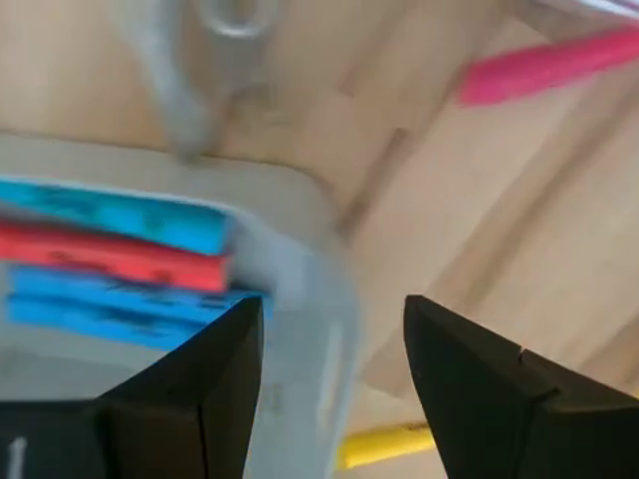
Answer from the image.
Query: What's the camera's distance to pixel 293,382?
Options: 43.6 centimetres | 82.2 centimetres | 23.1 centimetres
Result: 23.1 centimetres
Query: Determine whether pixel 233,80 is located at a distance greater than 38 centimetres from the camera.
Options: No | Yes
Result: No
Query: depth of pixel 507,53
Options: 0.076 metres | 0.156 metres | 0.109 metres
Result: 0.156 metres
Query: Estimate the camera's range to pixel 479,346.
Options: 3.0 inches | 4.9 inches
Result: 3.0 inches
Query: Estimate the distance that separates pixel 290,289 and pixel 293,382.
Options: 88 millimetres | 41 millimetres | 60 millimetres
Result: 60 millimetres
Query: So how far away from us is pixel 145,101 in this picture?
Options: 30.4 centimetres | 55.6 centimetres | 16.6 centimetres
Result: 16.6 centimetres
